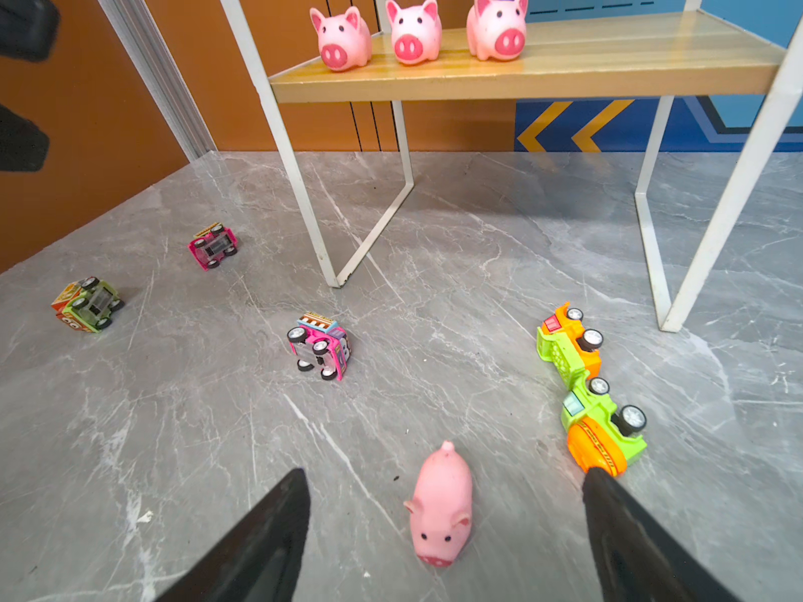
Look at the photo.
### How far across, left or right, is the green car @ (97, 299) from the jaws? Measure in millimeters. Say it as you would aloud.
Left by three hundred eighteen millimetres.

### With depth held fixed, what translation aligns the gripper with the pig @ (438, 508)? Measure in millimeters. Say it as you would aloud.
Left by two millimetres / down by seventy-three millimetres.

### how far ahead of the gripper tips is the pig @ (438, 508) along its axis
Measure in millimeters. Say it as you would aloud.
Thirty-nine millimetres.

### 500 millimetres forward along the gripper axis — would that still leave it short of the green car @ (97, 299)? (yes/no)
No.

